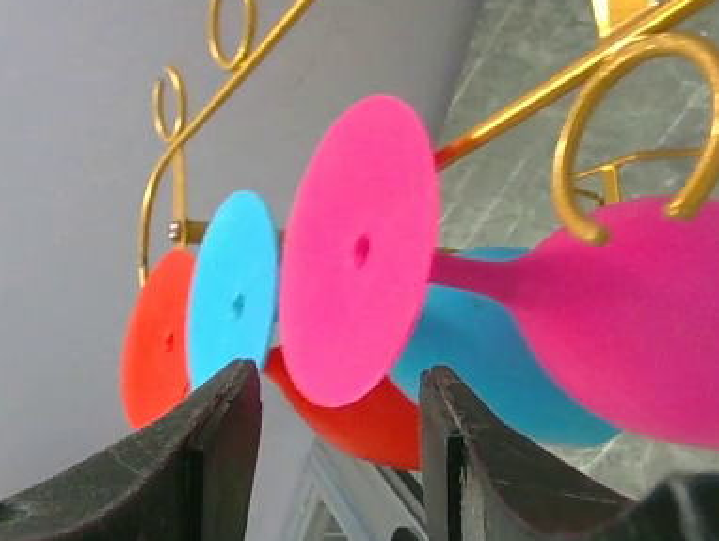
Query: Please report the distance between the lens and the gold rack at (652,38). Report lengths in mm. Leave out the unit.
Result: 115
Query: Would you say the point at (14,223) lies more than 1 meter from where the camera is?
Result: No
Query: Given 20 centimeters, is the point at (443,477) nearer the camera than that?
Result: Yes
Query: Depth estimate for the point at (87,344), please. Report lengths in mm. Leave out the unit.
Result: 692
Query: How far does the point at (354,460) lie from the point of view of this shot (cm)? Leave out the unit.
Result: 78.4
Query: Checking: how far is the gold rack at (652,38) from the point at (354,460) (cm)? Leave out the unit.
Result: 71.2
